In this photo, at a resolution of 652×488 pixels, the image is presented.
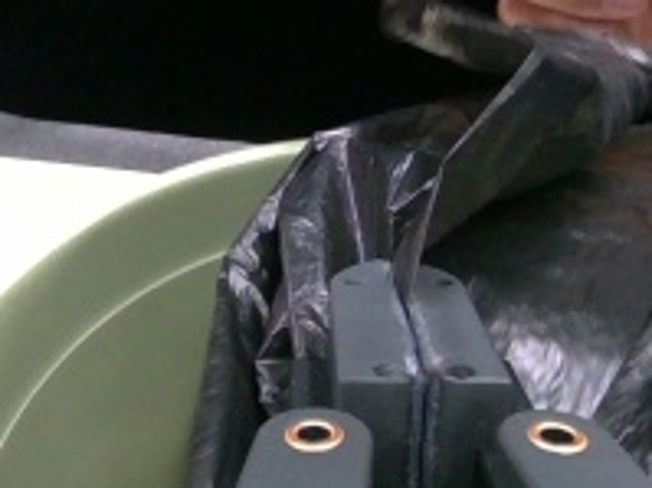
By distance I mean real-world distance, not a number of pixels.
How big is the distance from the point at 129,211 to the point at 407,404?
0.464ft

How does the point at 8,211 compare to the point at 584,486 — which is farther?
the point at 8,211

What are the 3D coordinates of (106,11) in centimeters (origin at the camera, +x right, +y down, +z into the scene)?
(-43.0, -45.4, 140.9)

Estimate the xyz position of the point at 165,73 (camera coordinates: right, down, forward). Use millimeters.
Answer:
(-331, -349, 1478)

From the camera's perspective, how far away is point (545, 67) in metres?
0.124

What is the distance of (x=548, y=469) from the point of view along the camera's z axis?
0.064 metres

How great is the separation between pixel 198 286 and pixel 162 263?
1.6 cm

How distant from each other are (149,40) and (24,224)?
3.258 ft

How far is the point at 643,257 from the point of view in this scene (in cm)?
13.9

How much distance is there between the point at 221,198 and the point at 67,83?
1.456m

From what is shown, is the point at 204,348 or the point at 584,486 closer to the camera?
the point at 584,486

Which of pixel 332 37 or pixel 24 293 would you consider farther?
pixel 332 37

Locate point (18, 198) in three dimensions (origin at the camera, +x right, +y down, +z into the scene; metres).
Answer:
(-0.239, -0.035, 0.553)

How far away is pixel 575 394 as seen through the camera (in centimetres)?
11.7

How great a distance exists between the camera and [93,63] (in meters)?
1.498

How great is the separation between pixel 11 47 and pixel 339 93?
0.702m

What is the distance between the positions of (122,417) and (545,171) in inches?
5.70

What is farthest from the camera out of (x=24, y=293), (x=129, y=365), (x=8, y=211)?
(x=8, y=211)

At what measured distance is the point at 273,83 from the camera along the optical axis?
144.0 cm

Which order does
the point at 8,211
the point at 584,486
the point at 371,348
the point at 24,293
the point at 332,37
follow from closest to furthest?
the point at 584,486
the point at 371,348
the point at 24,293
the point at 8,211
the point at 332,37

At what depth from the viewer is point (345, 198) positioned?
0.153 meters

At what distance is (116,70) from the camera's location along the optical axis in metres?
1.495

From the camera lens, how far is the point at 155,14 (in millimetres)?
1394
